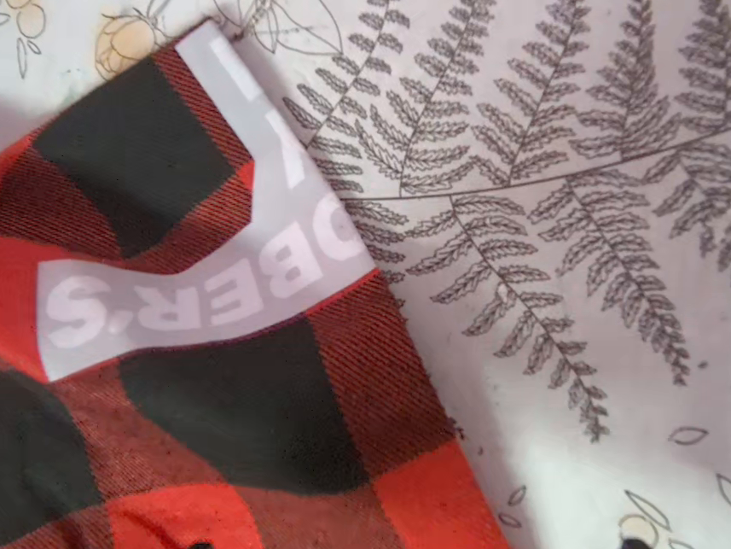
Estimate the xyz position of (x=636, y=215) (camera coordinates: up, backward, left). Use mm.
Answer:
(11, -110, -55)

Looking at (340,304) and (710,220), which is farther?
(340,304)

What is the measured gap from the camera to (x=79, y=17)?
0.16 meters

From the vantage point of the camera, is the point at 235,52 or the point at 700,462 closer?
the point at 700,462

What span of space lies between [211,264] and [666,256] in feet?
0.34

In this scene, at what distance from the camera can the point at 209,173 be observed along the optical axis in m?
0.14

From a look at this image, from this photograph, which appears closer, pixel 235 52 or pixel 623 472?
pixel 623 472

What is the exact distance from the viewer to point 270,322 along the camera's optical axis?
13.6cm

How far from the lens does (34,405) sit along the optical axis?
15.3 centimetres

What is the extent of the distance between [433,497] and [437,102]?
7.9 centimetres

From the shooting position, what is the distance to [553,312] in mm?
117

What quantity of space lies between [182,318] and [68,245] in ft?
0.12

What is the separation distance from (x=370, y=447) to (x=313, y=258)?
0.136ft

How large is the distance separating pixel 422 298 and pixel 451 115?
0.04 metres

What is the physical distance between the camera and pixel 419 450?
0.12 m

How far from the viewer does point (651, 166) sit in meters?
0.11

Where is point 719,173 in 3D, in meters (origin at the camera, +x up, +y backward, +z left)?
(0.018, -0.104, -0.069)

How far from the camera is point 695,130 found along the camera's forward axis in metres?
0.10

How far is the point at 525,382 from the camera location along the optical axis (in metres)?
0.12

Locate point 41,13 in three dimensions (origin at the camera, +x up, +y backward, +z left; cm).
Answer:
(6.7, -16.2, 8.7)

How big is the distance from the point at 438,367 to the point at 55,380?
0.288 feet
